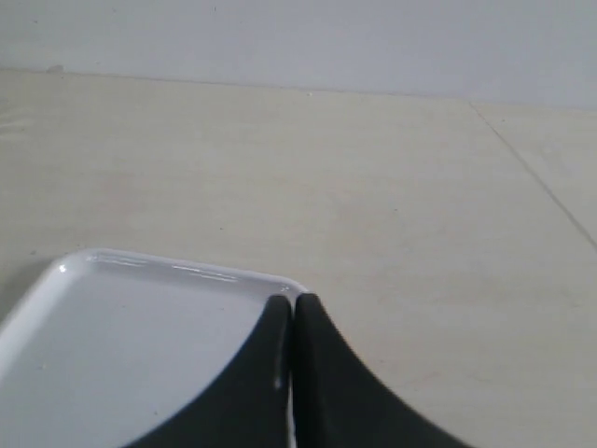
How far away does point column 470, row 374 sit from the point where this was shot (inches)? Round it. 12 in
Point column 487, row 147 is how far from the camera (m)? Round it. 0.59 m
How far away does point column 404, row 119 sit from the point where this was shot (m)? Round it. 0.63 m
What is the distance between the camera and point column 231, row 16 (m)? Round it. 0.59 m
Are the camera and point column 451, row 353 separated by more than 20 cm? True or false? True
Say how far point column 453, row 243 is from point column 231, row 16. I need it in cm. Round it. 40 cm
